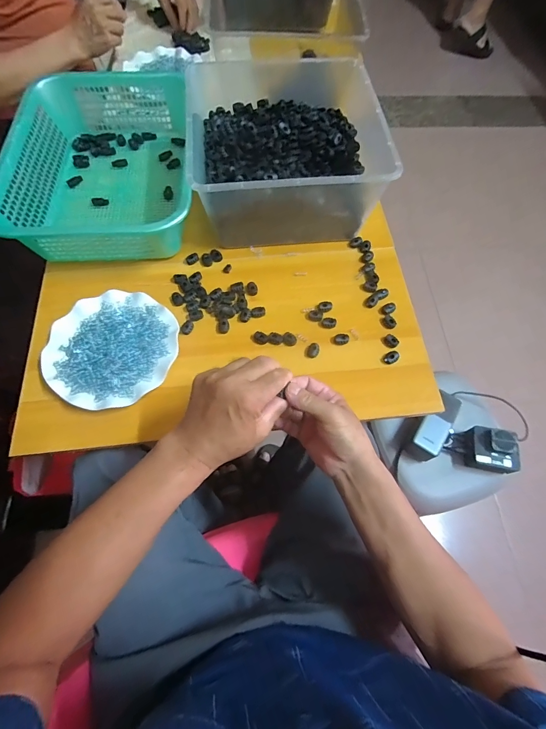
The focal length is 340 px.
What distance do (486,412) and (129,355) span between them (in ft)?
2.221

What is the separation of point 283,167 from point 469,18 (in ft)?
6.415

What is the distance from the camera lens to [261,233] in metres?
0.589

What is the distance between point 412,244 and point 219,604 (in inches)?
44.85

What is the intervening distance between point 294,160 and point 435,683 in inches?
26.74

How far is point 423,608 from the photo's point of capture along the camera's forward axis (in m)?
0.337

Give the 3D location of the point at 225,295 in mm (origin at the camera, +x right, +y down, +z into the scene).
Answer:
(-77, -110, 543)

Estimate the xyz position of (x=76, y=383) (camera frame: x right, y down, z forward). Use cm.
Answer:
(-26.9, 2.5, 46.3)

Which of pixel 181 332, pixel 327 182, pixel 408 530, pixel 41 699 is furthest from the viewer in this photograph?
pixel 181 332

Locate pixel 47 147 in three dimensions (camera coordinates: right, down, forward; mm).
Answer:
(-410, -395, 617)

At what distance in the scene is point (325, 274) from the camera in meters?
0.568

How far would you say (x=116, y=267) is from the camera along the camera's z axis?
0.571 meters

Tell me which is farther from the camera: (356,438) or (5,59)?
(5,59)

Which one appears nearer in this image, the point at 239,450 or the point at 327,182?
the point at 239,450

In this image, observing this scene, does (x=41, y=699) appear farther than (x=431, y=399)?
No

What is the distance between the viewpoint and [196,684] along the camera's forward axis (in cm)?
32.3

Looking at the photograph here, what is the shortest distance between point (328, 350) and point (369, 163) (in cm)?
31.6

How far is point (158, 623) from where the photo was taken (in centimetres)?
41.8

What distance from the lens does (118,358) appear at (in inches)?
18.60

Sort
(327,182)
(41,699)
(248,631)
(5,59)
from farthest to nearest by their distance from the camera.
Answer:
1. (5,59)
2. (327,182)
3. (248,631)
4. (41,699)

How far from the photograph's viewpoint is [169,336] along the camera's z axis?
0.497 metres

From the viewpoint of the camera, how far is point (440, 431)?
24.52 inches

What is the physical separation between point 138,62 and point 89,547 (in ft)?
3.137
